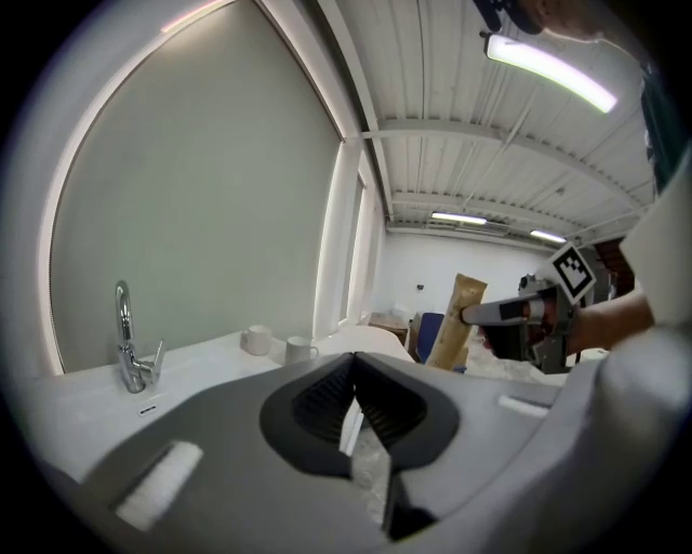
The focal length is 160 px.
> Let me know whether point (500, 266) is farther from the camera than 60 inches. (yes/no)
yes
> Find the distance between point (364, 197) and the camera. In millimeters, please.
2525 millimeters
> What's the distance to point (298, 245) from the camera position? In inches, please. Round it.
44 inches
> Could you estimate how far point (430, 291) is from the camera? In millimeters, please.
4078 millimeters
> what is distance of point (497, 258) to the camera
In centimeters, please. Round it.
360 centimeters
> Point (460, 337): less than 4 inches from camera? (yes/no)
no
